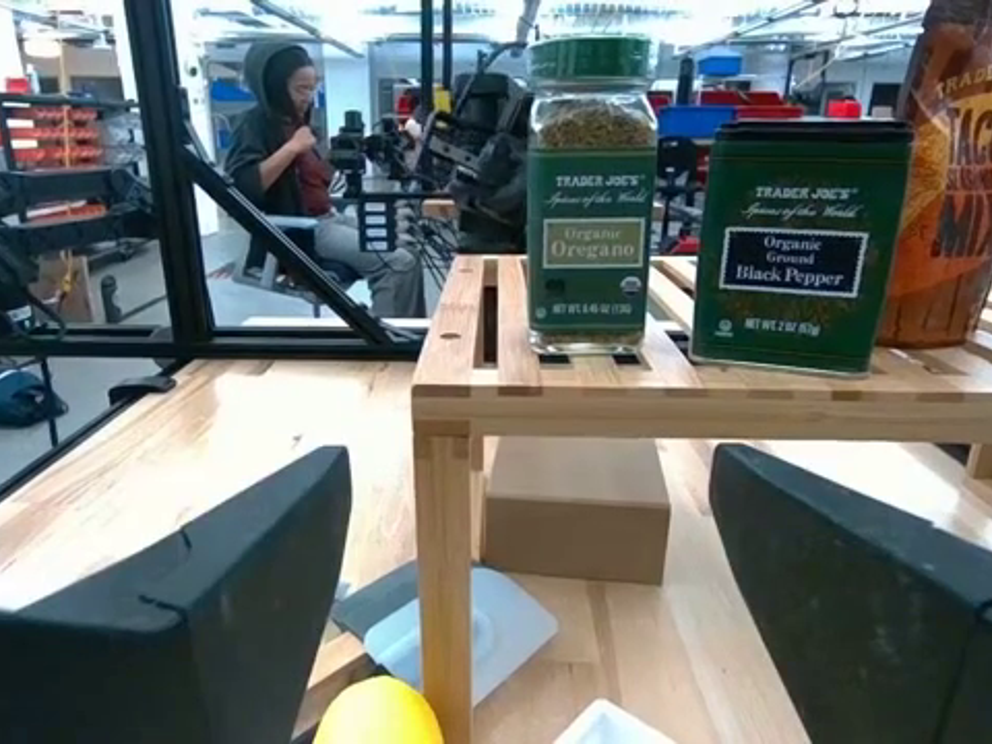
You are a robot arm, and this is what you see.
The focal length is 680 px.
Which side of the jar would I tap, right or left as seen in the image, to move it closer to the packet near [980, 168]?
Left.

In the camera image, which way should you move to go from the packet near [980, 168] toward the jar, left or right?
Left.

If the tin near [800, 236] were pushed a little toward the right edge of the frame, would it get farther from the centre?
Yes.

If the camera were level and pointing due south, would the tin near [800, 236] be toward the west or east?
West.

